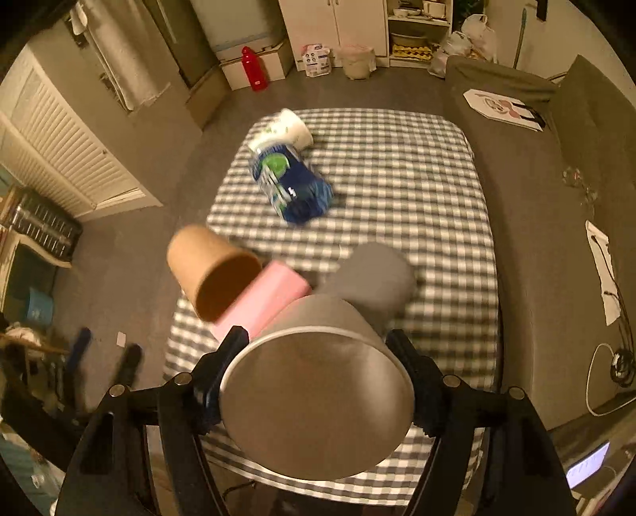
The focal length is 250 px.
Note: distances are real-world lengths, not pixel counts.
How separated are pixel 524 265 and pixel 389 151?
0.433m

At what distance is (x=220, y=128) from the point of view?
1312 mm

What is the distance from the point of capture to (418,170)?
31.2 cm

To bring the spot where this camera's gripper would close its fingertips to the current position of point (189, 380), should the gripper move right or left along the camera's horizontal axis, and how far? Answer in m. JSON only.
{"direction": "left", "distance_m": 0.048}

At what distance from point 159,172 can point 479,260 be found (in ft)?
4.629

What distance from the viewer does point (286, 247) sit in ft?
0.978

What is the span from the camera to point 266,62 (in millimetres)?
1318

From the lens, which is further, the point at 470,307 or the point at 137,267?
the point at 137,267

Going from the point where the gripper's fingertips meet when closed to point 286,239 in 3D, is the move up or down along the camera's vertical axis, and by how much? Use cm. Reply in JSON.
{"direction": "up", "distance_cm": 7.0}

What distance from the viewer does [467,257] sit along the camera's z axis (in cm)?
25.2

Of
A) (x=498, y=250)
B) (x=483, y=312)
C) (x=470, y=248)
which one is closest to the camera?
(x=483, y=312)

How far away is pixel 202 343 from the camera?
0.879ft

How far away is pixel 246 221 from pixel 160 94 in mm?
1303

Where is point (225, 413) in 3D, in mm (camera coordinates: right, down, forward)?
(-34, 54, 74)

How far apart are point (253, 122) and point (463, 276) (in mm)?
1472

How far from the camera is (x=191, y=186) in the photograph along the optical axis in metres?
1.132

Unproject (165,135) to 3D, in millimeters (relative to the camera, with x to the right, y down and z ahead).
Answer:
(-853, -734, 1033)

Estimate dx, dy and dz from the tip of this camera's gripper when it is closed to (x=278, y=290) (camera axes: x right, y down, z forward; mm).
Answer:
(-38, -15, 94)

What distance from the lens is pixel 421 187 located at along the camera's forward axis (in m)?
0.300

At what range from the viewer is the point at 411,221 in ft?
0.928

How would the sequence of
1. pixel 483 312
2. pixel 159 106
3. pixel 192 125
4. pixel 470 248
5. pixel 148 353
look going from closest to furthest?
pixel 483 312 < pixel 470 248 < pixel 148 353 < pixel 159 106 < pixel 192 125

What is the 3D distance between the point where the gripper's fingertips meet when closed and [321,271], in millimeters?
153

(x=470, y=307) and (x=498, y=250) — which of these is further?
(x=498, y=250)

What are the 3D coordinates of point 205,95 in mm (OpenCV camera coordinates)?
(-807, -1233, 1301)

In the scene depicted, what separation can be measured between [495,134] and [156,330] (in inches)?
59.35

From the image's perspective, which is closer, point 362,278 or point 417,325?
point 362,278

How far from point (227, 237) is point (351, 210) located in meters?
0.170
